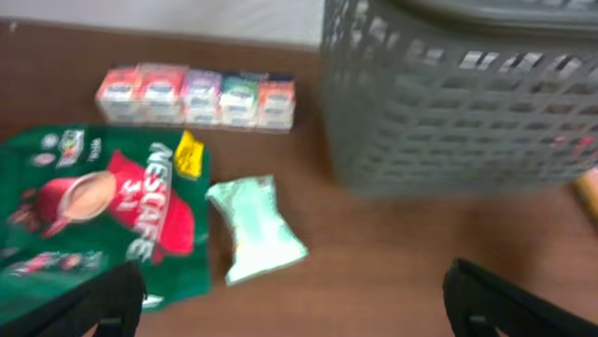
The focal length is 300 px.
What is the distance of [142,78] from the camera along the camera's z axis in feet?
1.355

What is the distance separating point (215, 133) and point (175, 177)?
0.119m

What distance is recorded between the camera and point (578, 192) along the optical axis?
0.466m

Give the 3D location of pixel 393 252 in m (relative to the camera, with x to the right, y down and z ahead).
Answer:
(0.115, 0.102, 0.372)

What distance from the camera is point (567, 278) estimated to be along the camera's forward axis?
380mm

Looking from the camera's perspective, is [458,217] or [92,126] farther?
[458,217]

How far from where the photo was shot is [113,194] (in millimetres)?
297

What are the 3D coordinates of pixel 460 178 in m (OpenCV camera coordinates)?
(0.197, 0.011, 0.372)

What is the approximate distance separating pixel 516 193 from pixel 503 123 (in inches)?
9.20

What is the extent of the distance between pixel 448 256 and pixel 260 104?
316 millimetres

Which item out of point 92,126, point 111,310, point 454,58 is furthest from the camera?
point 92,126

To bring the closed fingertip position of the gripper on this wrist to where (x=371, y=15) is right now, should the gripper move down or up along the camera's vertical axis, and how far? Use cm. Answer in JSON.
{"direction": "up", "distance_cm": 14.3}

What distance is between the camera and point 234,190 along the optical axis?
0.354 m

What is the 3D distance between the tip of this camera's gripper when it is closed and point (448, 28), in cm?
17.2

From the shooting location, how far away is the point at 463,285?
8.6 cm

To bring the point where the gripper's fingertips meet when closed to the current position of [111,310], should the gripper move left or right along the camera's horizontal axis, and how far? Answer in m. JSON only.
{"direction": "left", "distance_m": 0.048}

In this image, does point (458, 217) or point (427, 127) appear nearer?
point (427, 127)

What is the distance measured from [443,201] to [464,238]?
55mm

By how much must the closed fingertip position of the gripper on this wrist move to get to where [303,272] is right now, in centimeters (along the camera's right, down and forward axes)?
(0.5, 8.3, 24.9)

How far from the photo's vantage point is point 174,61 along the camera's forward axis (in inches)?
20.98

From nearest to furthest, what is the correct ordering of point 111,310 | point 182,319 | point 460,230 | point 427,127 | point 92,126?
point 111,310, point 427,127, point 182,319, point 92,126, point 460,230

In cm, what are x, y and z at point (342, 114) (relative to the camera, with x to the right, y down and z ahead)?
(4.6, -6.0, 33.3)

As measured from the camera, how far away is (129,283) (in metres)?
0.086

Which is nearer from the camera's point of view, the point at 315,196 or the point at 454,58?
the point at 454,58

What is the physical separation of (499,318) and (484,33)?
0.175 m

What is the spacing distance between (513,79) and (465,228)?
0.240 m

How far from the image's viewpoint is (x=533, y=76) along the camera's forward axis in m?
0.223
